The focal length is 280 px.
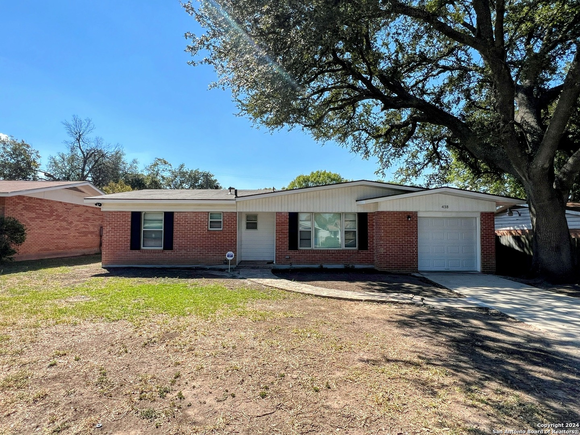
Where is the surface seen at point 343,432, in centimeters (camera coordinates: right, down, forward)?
(44, 175, 229)

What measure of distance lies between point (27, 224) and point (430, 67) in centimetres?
1911

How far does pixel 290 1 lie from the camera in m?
6.63

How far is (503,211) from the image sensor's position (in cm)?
1477

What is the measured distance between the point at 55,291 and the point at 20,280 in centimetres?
249

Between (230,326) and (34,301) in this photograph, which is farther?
(34,301)

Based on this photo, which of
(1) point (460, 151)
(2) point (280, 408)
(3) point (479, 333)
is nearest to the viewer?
(2) point (280, 408)

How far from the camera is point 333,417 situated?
2.48 metres

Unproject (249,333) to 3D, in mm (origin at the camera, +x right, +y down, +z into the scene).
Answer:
(-631, 1793, 4336)

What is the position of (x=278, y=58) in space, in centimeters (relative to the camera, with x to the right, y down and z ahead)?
(-32, -446, 786)

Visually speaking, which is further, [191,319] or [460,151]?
[460,151]

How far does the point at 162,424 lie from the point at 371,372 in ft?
7.19

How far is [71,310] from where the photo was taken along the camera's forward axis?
17.6 feet

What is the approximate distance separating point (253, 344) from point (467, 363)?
2754 mm

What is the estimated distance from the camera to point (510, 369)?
3.36 meters

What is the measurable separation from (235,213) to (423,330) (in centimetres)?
847

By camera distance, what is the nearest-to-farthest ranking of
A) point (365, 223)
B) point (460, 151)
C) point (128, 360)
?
1. point (128, 360)
2. point (365, 223)
3. point (460, 151)

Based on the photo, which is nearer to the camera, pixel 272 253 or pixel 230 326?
pixel 230 326

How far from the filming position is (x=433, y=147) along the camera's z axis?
14.3m

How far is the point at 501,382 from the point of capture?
309 centimetres

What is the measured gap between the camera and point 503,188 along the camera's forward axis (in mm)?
19781

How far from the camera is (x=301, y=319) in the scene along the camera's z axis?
5094 millimetres

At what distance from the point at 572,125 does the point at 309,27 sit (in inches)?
445
